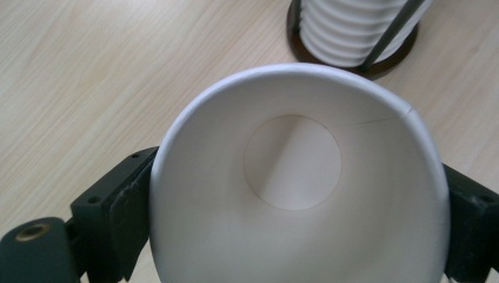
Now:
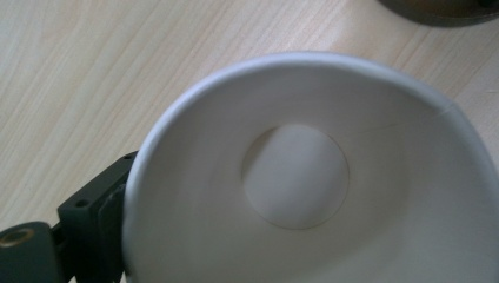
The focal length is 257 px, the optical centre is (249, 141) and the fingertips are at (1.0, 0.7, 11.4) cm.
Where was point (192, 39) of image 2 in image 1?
[185, 88]
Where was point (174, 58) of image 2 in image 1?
[171, 99]
